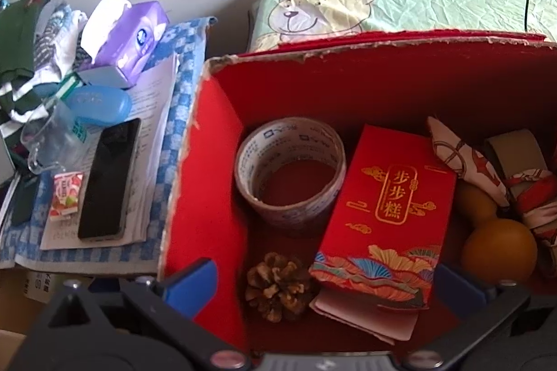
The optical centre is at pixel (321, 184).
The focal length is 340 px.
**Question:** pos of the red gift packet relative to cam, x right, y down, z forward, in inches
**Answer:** (1.7, 0.9, 9.1)

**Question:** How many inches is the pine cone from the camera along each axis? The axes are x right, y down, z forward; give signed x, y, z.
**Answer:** (-1.4, 2.9, 8.7)

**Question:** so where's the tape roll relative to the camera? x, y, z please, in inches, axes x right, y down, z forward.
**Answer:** (-1.4, -0.4, 12.1)

